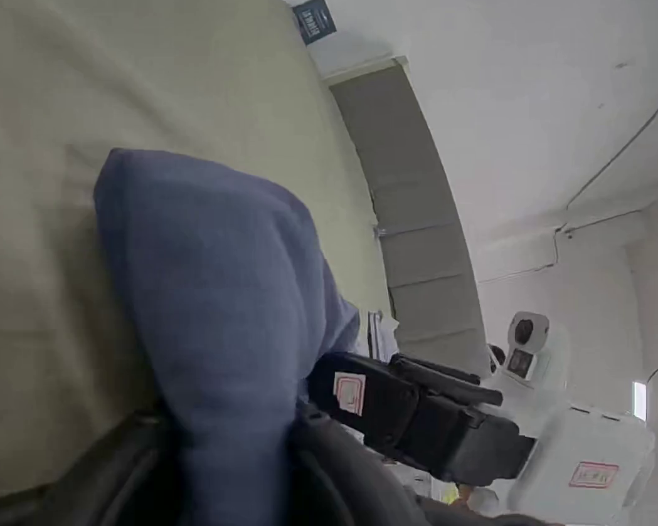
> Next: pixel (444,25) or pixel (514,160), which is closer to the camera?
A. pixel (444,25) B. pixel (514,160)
A. pixel (444,25)
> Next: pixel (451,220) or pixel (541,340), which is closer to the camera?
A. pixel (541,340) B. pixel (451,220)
A. pixel (541,340)
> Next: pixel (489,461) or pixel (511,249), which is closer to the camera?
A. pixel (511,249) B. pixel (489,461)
B. pixel (489,461)
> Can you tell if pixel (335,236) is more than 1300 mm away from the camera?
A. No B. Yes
A. No
